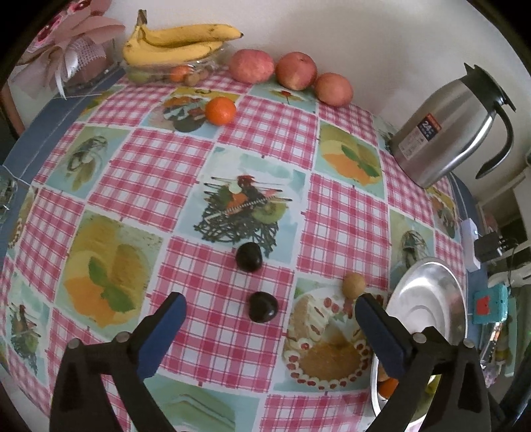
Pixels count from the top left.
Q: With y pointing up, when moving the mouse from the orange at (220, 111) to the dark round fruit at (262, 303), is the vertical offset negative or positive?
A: negative
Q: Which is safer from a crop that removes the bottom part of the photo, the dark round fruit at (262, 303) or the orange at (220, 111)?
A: the orange
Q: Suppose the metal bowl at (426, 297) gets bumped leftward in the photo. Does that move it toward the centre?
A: yes
